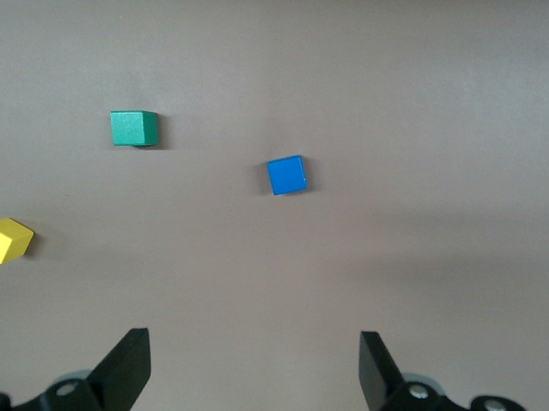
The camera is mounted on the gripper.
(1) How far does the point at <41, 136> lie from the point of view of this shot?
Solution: 57.9 cm
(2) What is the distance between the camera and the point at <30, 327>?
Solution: 64.5 cm
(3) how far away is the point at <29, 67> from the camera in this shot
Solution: 56.0 cm
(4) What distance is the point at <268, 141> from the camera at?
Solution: 55.8 cm
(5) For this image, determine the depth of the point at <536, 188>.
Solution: 54.6 cm
